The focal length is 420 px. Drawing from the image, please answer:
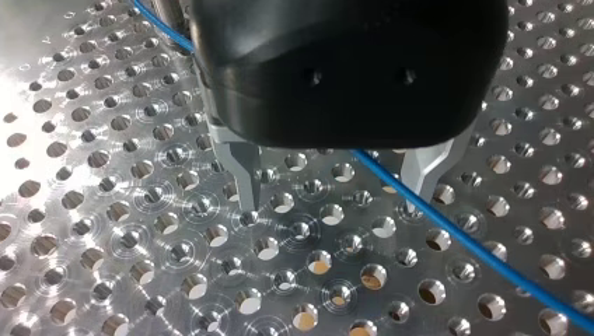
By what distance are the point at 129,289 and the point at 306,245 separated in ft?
0.21

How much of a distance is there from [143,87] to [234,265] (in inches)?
3.99

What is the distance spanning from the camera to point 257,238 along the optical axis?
16.1 centimetres

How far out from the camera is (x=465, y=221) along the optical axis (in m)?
0.16

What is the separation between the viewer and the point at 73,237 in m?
0.16

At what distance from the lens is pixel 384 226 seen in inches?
6.44

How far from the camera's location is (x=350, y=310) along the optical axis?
0.15 metres

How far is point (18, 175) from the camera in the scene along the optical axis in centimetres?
17.8

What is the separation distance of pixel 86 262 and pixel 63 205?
28 millimetres

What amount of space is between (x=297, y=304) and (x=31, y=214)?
11.1cm

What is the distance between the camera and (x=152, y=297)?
0.493ft

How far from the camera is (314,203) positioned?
16.8cm

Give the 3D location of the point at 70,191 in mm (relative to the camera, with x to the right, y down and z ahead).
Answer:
(-94, 4, 173)

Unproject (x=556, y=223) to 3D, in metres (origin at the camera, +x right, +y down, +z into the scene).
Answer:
(0.097, 0.016, 0.163)

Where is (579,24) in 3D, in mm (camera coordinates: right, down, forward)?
(143, -81, 219)

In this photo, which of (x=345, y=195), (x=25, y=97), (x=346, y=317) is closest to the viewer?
(x=346, y=317)

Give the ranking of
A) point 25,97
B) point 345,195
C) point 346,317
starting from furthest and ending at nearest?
point 25,97, point 345,195, point 346,317

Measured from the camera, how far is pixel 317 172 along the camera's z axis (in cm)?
17.5

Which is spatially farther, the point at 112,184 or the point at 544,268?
the point at 112,184

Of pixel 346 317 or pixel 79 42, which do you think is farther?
pixel 79 42

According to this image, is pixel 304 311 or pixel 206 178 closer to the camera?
pixel 304 311

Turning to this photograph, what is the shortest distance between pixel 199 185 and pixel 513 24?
0.18 m

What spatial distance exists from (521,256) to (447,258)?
0.03m
